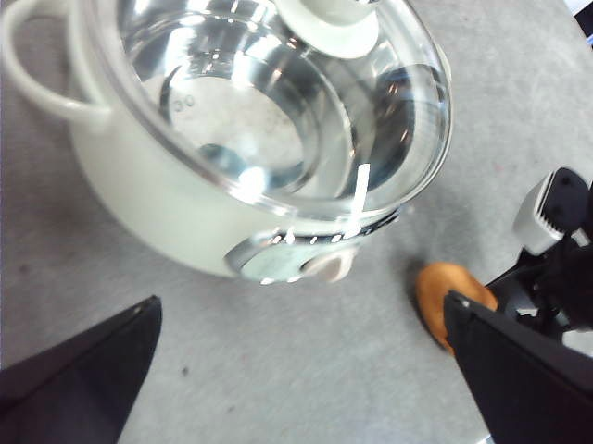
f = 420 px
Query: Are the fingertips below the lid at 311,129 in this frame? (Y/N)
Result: Y
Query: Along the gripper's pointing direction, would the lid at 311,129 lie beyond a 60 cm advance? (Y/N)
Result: N
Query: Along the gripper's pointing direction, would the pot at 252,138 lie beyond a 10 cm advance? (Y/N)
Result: Y
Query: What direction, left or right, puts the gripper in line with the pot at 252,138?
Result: left
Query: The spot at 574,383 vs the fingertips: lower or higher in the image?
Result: lower
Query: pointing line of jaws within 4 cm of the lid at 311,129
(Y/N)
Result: Y
